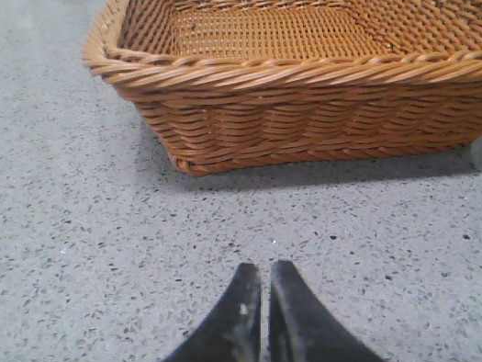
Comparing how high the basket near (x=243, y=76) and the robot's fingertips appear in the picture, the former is higher.
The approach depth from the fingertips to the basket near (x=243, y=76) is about 8.6 cm.
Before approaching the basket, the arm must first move 0.6 cm to the left and 5.0 cm up.
